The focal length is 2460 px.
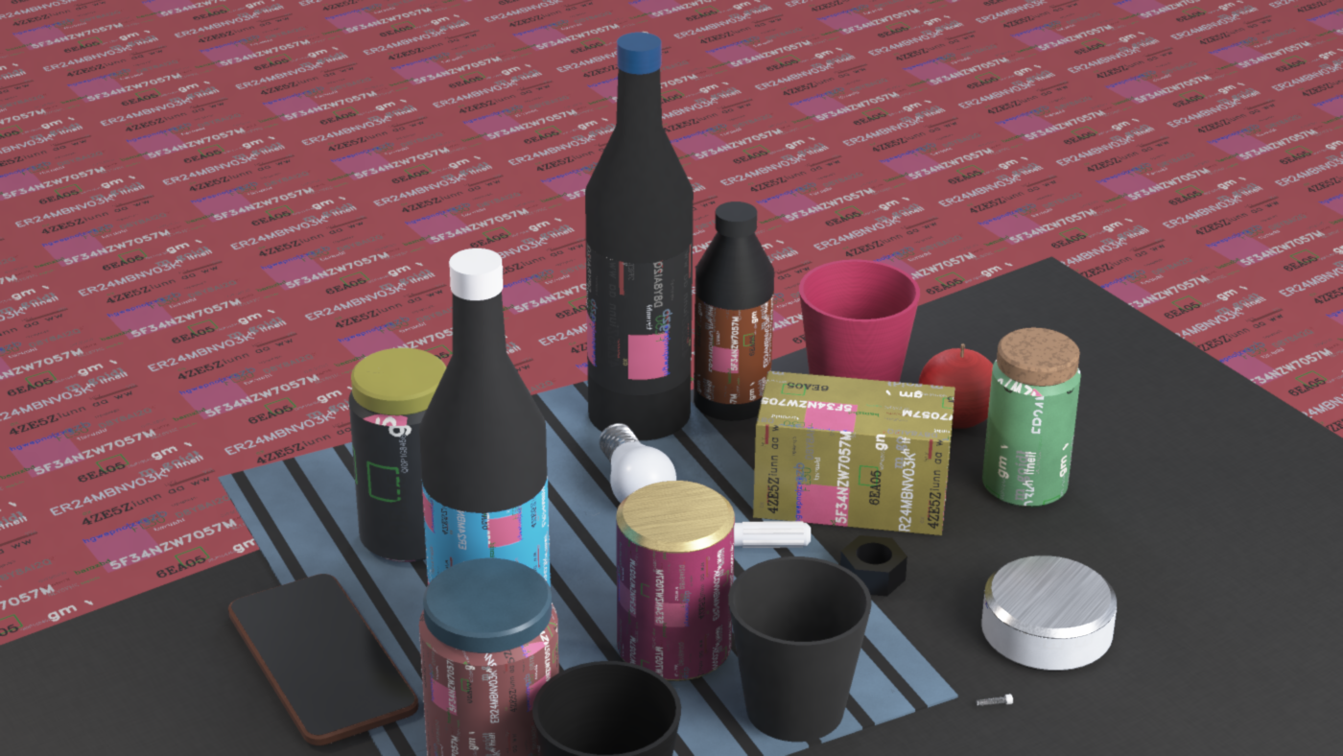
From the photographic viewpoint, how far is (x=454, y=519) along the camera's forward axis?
4.820ft

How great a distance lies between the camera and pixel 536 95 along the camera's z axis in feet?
14.081

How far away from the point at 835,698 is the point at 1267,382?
2177 millimetres

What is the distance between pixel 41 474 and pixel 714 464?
5.868 ft

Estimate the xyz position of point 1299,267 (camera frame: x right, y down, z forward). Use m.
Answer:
(0.974, -0.172, 3.811)

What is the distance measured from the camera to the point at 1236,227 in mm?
3914

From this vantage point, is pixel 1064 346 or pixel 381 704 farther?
pixel 1064 346

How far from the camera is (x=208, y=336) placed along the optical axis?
3.620 metres

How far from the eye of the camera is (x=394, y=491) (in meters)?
1.629

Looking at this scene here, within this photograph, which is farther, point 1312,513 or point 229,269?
point 229,269

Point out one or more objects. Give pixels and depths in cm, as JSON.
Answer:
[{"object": "bulb", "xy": [632, 461], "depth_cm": 169.5}, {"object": "box", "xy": [853, 452], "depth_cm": 167.1}]

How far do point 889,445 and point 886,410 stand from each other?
0.033 m

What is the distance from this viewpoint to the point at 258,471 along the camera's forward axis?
175.7cm

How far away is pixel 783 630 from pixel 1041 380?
0.267 metres

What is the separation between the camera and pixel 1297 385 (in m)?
3.529

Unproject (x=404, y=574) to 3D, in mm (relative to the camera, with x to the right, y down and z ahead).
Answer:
(-180, 132, 1657)

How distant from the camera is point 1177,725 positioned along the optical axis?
1.536 meters

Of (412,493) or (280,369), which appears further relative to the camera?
(280,369)
